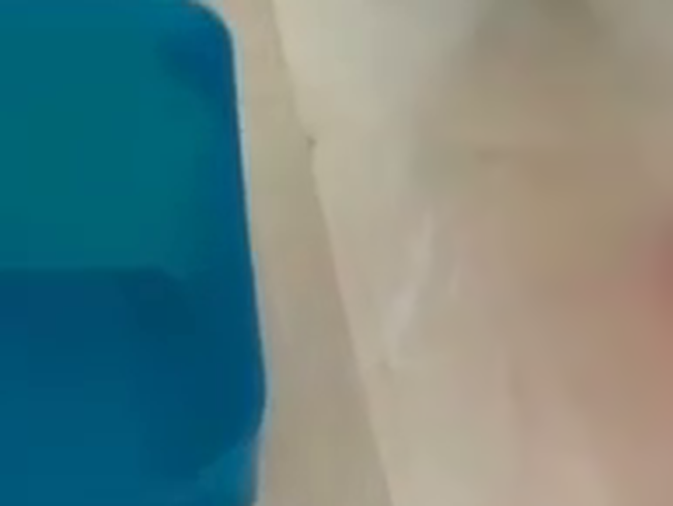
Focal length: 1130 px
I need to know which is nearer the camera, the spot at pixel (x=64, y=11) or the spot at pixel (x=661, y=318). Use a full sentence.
Between the spot at pixel (x=661, y=318) and the spot at pixel (x=64, y=11), the nearer to the camera turns out to be the spot at pixel (x=64, y=11).

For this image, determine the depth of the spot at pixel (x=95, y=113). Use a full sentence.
As far as I can tell, the spot at pixel (x=95, y=113) is 9.9 in from the camera.

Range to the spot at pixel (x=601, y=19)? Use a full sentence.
As far as I can tell, the spot at pixel (x=601, y=19) is 14.8 in from the camera.

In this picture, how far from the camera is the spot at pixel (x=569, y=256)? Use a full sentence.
The camera is separated from the spot at pixel (x=569, y=256) by 11.5 in.

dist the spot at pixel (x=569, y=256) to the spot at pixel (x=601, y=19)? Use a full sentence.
A straight line from the spot at pixel (x=569, y=256) to the spot at pixel (x=601, y=19) would be 4.7 in long.

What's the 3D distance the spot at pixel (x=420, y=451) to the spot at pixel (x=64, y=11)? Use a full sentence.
The 3D distance between the spot at pixel (x=420, y=451) and the spot at pixel (x=64, y=11) comes to 4.5 in.

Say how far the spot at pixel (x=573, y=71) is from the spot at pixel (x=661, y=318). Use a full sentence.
The distance from the spot at pixel (x=573, y=71) to the spot at pixel (x=661, y=318) is 4.2 in.

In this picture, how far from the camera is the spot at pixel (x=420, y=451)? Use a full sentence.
Relative to the camera, the spot at pixel (x=420, y=451) sits at a depth of 9.5 in.

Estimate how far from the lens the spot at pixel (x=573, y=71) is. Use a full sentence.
In camera coordinates, the spot at pixel (x=573, y=71) has a depth of 13.9 in.

